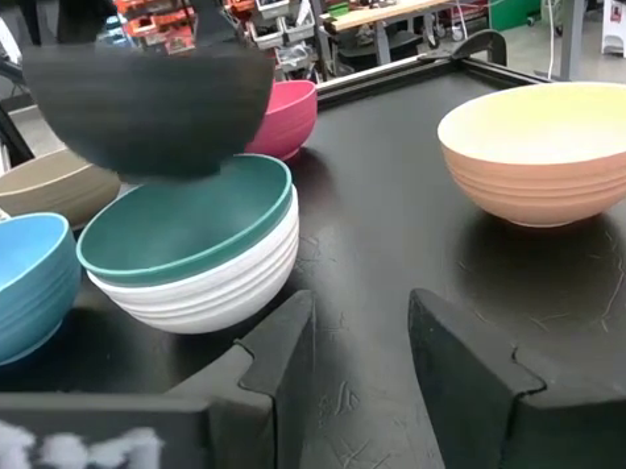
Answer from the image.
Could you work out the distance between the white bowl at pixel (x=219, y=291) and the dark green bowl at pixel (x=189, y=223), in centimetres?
~12.9cm
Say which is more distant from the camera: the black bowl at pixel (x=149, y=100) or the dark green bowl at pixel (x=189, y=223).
the dark green bowl
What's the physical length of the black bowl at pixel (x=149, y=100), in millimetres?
~115mm
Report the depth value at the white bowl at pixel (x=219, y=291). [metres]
~0.251m
